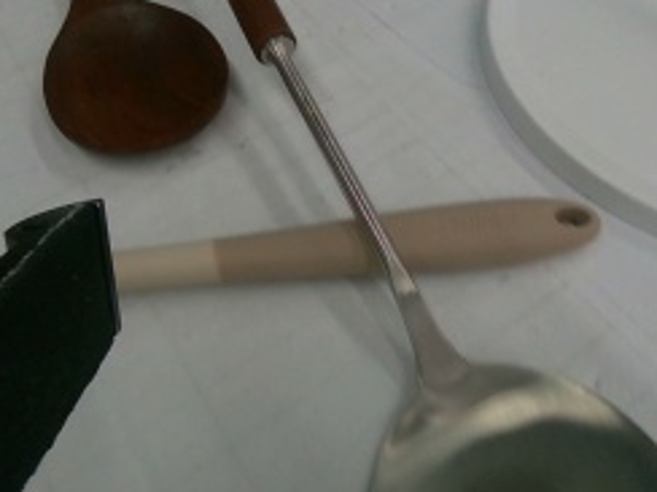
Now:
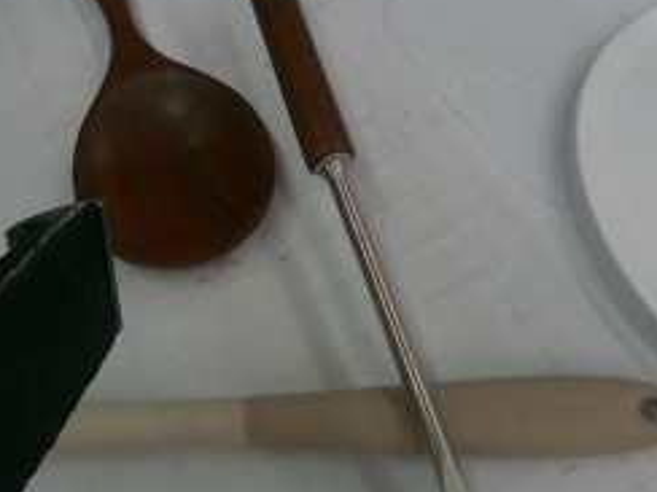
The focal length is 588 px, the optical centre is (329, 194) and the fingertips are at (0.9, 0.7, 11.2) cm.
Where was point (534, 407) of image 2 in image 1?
[468, 220]
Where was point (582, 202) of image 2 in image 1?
[499, 80]
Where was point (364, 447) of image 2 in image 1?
[324, 267]
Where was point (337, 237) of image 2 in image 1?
[287, 126]
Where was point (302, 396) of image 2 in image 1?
[267, 234]
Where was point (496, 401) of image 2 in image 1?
[436, 221]
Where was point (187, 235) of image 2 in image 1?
[151, 129]
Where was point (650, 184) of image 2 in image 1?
[552, 59]
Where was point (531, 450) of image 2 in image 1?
[468, 255]
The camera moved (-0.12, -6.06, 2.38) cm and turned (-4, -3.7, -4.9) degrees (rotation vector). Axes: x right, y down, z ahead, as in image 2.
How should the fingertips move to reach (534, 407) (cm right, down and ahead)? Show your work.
In image 1: (468, 220)
Lens distortion: small
With the camera's turn undone = (468, 220) rotated by (4, 3.7, 4.9) degrees = (507, 193)
Shift in y = 193 - 407 = -214 px
Pixels from centre = 193 - 194 = -1 px
Depth = (focal length * move down - pixels from centre * move ahead) / shift = (588 * (-6.06) - (-1) * 2.38) / (-214) = (-3563.28 - (-2.38)) / (-214) = -3560.9 / (-214) = 16.6 cm
Right of the camera = (x - centre x) * depth / focal length = (534 - 329) * 16.6 / 588 = 5.8 cm
Down from the camera = (y - centre y) * depth / focal length = (407 - 194) * 16.6 / 588 = 6.0 cm
From the fingertips = (right, down, depth) - fingertips = (5.8, 6.0, 16.6) - (0.9, 0.7, 11.2) = (4.9, 5.3, 5.4) cm
Between the fingers? no
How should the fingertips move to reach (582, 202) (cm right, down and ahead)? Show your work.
In image 1: (499, 80)
Lens distortion: small
With the camera's turn undone = (499, 80) rotated by (4, 3.7, 4.9) degrees = (555, 51)
Shift in y = 51 - 202 = -151 px
Pixels from centre = 51 - 194 = -143 px
Depth = (focal length * move down - pixels from centre * move ahead) / shift = (588 * (-6.06) - (-143) * 2.38) / (-151) = (-3563.28 - (-340.34)) / (-151) = -3222.94 / (-151) = 21.3 cm
Right of the camera = (x - centre x) * depth / focal length = (582 - 329) * 21.3 / 588 = 9.2 cm
Down from the camera = (y - centre y) * depth / focal length = (202 - 194) * 21.3 / 588 = 0.3 cm
From the fingertips = (right, down, depth) - fingertips = (9.2, 0.3, 21.3) - (0.9, 0.7, 11.2) = (8.3, -0.4, 10.1) cm
Between the fingers? no
